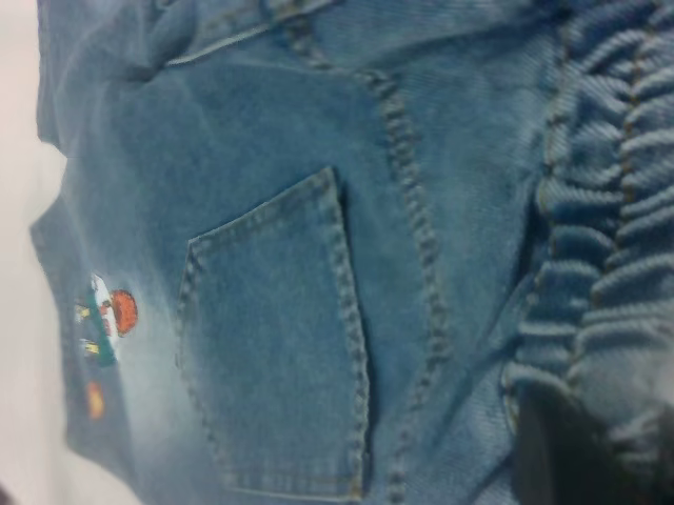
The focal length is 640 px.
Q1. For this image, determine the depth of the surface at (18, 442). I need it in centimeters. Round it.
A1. That's 69 centimeters.

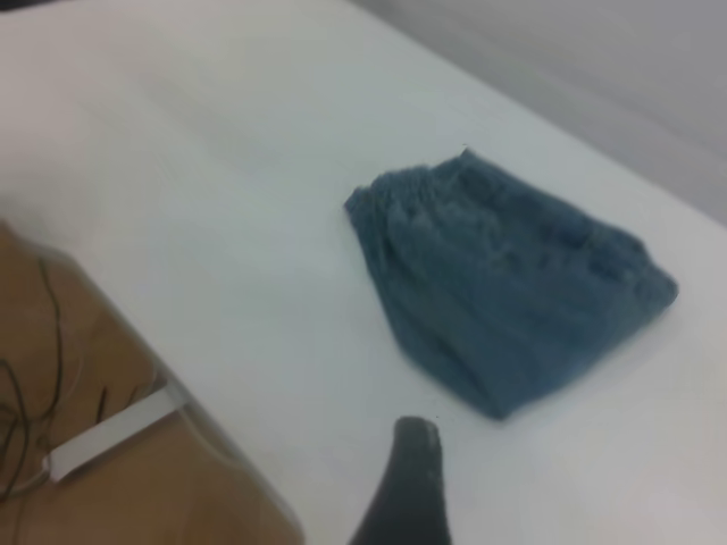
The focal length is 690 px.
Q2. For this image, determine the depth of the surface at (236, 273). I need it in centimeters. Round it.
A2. That's 61 centimeters.

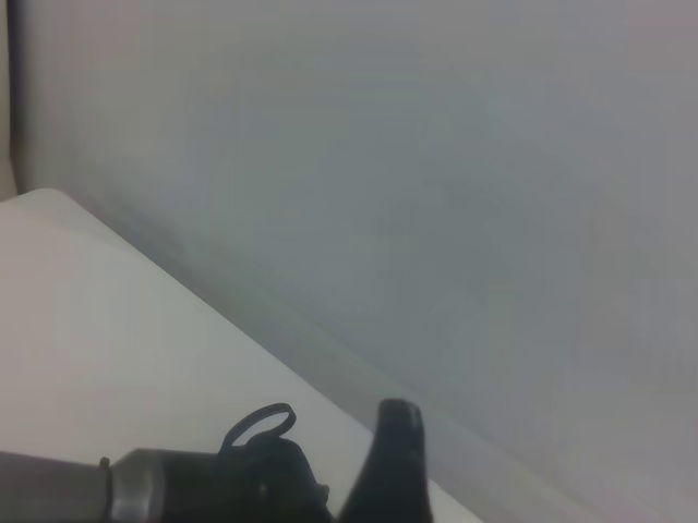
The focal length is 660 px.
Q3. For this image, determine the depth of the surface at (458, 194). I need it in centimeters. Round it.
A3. That's 66 centimeters.

